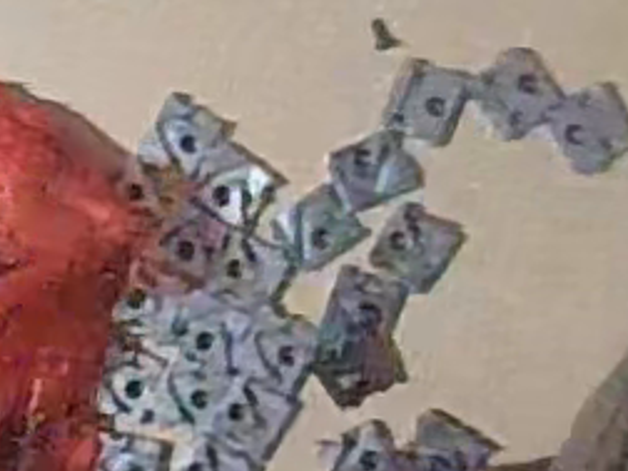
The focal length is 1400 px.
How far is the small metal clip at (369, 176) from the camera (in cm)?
48.9
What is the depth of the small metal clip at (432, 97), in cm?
48.3
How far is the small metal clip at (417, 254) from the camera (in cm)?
48.6
